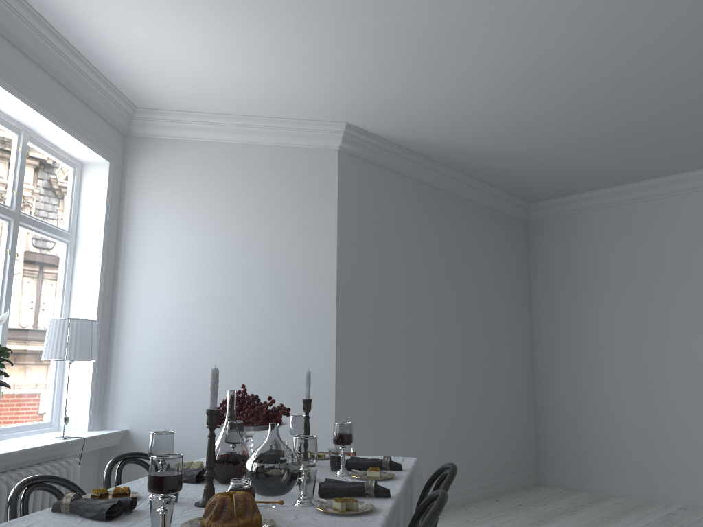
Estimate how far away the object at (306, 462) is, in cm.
198.4
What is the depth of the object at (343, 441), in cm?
256.4
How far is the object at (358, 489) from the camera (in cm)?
214.7
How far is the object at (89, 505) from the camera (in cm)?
179.5
